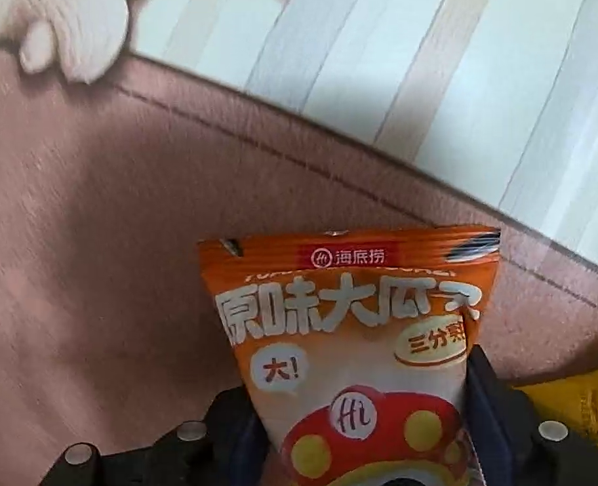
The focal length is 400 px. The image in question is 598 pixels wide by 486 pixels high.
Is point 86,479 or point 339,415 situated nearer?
point 86,479

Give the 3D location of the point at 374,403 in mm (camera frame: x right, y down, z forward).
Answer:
(17, 39, 91)

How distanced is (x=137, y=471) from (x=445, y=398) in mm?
75

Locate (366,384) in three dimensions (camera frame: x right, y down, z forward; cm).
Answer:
(1.5, 3.4, 9.1)

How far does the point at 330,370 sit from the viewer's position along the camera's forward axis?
9.2 cm

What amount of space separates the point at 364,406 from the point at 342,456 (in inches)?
0.59

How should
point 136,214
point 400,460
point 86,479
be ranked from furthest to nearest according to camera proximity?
point 136,214, point 400,460, point 86,479

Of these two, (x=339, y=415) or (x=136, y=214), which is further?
(x=136, y=214)

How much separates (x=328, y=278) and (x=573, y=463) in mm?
67

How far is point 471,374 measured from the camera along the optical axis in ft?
0.303

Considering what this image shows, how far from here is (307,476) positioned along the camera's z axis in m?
0.091

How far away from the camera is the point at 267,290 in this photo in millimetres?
93

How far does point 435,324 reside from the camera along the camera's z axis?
91 mm

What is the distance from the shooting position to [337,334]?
0.092m

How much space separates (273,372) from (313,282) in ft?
0.077

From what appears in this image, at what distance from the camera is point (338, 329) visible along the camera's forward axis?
92 mm

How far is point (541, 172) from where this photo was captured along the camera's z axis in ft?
0.331
